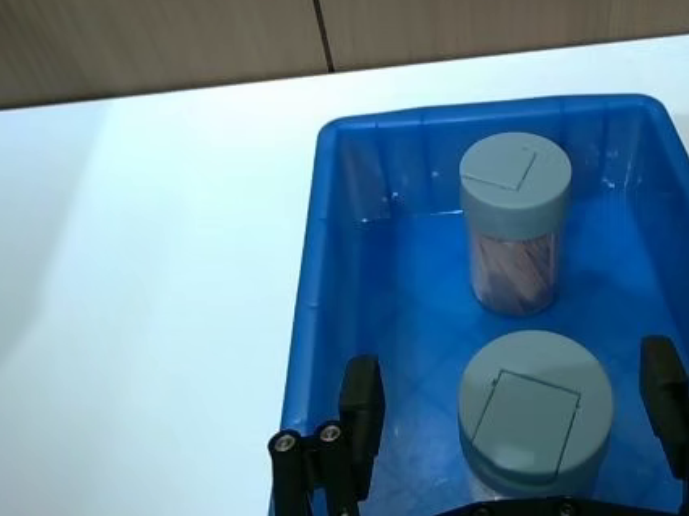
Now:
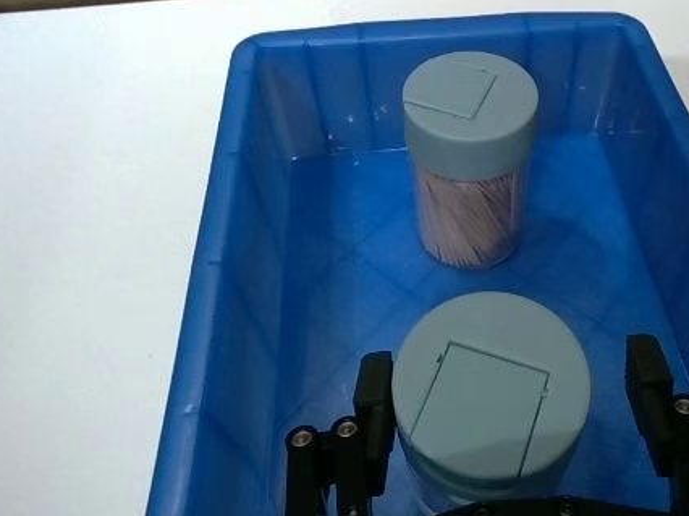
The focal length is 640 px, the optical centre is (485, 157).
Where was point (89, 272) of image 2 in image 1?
[196, 318]
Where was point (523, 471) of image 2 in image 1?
[559, 469]
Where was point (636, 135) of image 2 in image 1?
[658, 199]
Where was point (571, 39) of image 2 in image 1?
[601, 117]
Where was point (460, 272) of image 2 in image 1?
[507, 318]
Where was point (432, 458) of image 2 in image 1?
[490, 459]
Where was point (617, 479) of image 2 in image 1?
[644, 499]
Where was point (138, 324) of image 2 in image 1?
[237, 361]
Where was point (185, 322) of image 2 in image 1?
[293, 353]
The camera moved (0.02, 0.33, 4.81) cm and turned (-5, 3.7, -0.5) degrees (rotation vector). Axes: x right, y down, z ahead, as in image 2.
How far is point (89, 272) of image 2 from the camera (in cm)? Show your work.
Match in image 1: (196, 318)
Lens distortion: small
With the camera's turn undone = (196, 318) rotated by (5, -3.7, 0.5) degrees = (149, 261)
Shift in x = 149 − 89 = 60 px
Pixels from centre = 149 − 485 = -336 px
Depth = (focal length × move right − pixels from centre × move ahead) / shift = (640 × 0.02 − (-336) × 4.81) / 60 = (12.8 − (-1616.16)) / 60 = 1628.96 / 60 = 27.1 cm
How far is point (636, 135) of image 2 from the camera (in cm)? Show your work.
Match in image 1: (658, 199)
Lens distortion: small
With the camera's turn undone = (658, 199) rotated by (5, -3.7, 0.5) degrees = (614, 144)
Shift in x = 614 − 636 = -22 px
Pixels from centre = 614 − 485 = 129 px
Depth = (focal length × move right − pixels from centre × move ahead) / shift = (640 × 0.02 − 129 × 4.81) / (-22) = (12.8 − 620.49) / (-22) = -607.69 / (-22) = 27.6 cm
